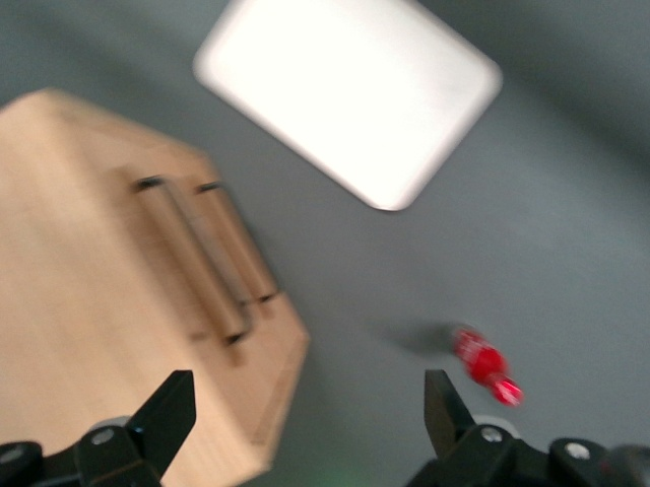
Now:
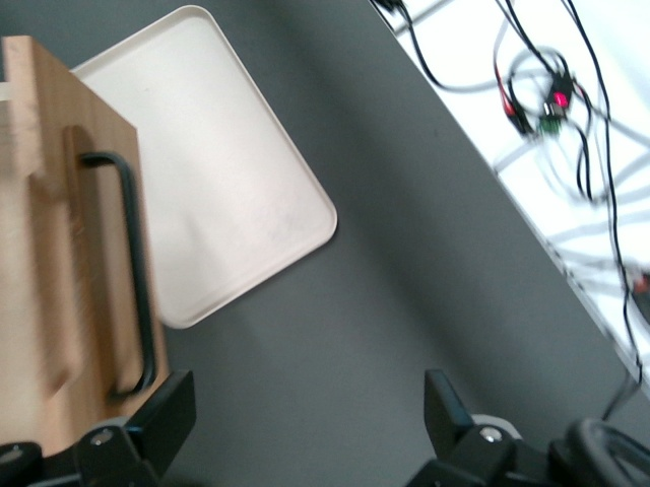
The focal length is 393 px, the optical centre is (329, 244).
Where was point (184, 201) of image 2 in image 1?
[354, 104]
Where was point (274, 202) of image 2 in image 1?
[433, 76]
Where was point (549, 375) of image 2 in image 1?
out of view
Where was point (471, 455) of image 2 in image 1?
on the gripper
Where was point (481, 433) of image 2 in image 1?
on the gripper
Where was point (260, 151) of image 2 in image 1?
[405, 35]
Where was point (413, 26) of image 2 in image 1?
out of view
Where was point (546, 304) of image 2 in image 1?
out of view
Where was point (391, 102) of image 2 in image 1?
out of view
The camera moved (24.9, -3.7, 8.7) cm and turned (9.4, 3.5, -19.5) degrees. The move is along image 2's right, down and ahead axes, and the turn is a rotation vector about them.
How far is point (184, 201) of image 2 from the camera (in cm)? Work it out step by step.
Same point in image 1: (354, 104)
Lens distortion: small
Corrected for the turn = (354, 104) rotated by (-9.4, -3.5, 19.5) degrees = (362, 184)
Shift in x = 362 - 184 = 178 px
Pixels from centre = 362 - 329 = 33 px
Depth = (focal length * move right - pixels from centre * move ahead) / shift = (393 * 24.9 - 33 * 8.7) / 178 = (9785.7 - 287.1) / 178 = 9498.6 / 178 = 53.4 cm
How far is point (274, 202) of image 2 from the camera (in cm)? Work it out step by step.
Same point in image 1: (433, 76)
Lens distortion: small
Corrected for the turn = (433, 76) rotated by (-9.4, -3.5, 19.5) degrees = (440, 186)
Shift in x = 440 - 274 = 166 px
Pixels from centre = 440 - 329 = 111 px
Depth = (focal length * move right - pixels from centre * move ahead) / shift = (393 * 24.9 - 111 * 8.7) / 166 = (9785.7 - 965.7) / 166 = 8820 / 166 = 53.1 cm
